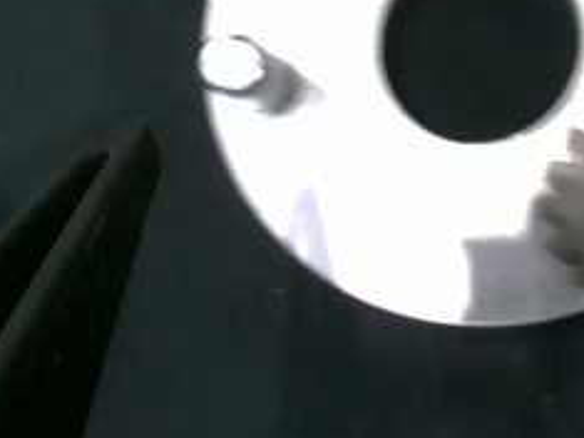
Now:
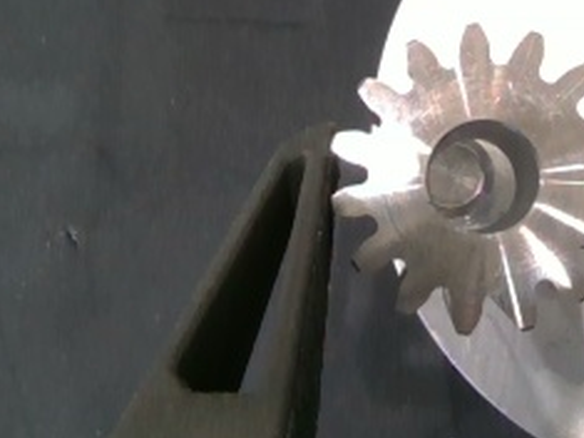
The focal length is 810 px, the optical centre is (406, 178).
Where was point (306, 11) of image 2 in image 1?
out of view
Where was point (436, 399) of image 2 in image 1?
[265, 255]
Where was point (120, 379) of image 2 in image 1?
hidden
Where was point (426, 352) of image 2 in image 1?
[258, 219]
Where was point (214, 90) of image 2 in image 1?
[99, 22]
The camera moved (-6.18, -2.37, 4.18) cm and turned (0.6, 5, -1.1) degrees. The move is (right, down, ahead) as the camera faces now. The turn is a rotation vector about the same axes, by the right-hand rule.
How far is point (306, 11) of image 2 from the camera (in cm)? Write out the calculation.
Match in image 1: out of view, so can't triangulate
Estimated depth ≈ 17.3 cm
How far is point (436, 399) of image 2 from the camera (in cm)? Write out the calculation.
Match in image 1: (265, 255)
Lens distortion: small
Without the rotation = (265, 255) rotated by (-0.6, -5, 1.1) degrees = (189, 262)
Parallax in x = 189 - 436 = -247 px
Pixels from centre = 189 - 406 = -217 px
Depth = (focal length × move right - pixels from centre × move ahead) / parallax = (810 × (-6.18) - (-217) × 4.18) / (-247) = (-5005.8 - (-907.06)) / (-247) = -4098.74 / (-247) = 16.6 cm
